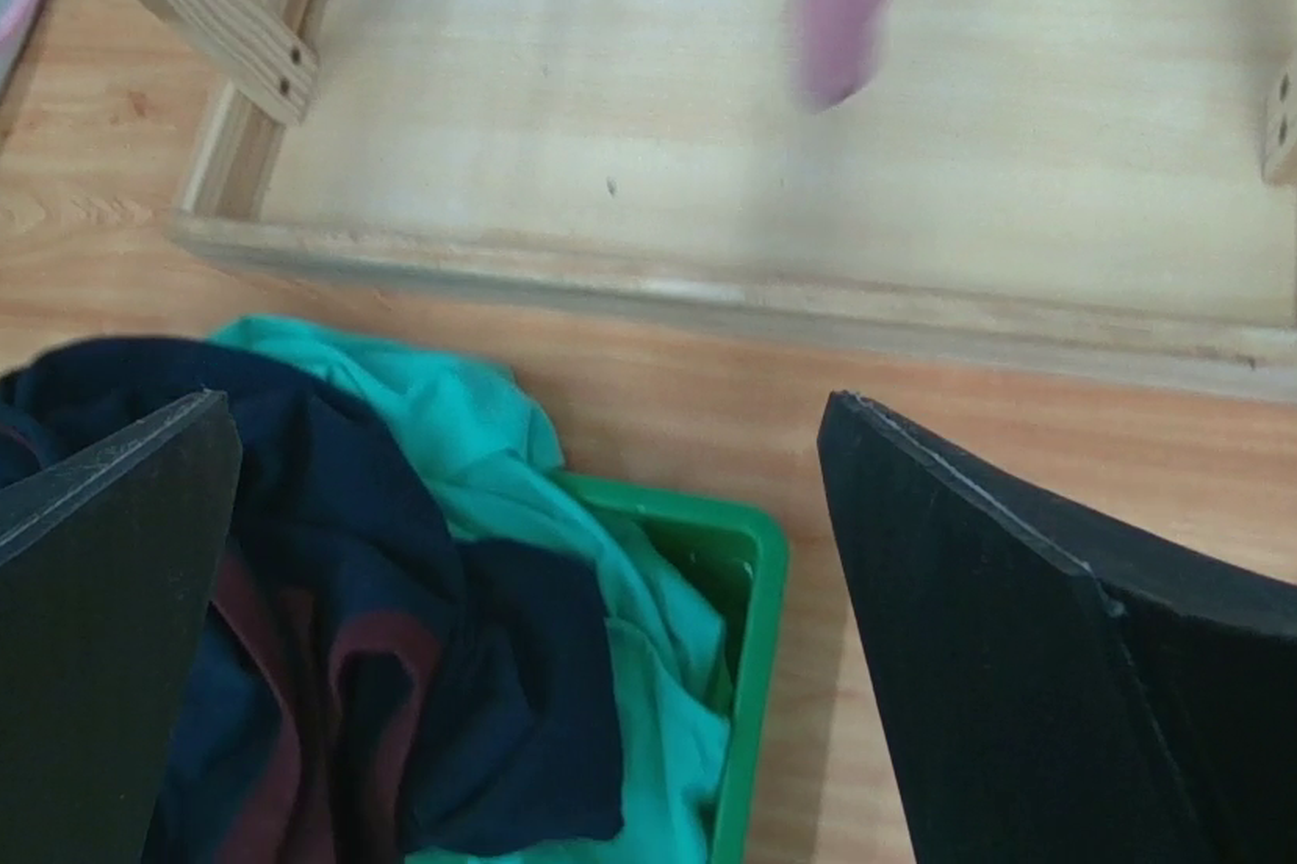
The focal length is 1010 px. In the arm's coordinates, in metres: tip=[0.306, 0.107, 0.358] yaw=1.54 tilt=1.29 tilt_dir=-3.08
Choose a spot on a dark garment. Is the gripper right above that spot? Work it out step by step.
Dark garment: at (399, 717)
Spot straight below the gripper: (754, 602)
Error right in the image ≈ -0.108 m
Error up in the image ≈ -0.042 m
Image right, in the arm's axes = (cos(yaw), sin(yaw)) = (cos(1.54), sin(1.54)) = (0.031, 1.000)
Image up, in the arm's axes = (-sin(yaw), cos(yaw)) = (-1.000, 0.031)
Move = error right × image right + error up × image up = -0.108 × (0.031, 1.000) + (-0.042) × (-1.000, 0.031) = (0.039, -0.109) m
Goal = tip + move = (0.306, 0.107) + (0.039, -0.109) = (0.345, -0.002) m
Length of the move = √(0.039² + (-0.109)²) = 0.116 m
Lined up (within 0.02 m)? 0.116 ≥ 0.02, so no
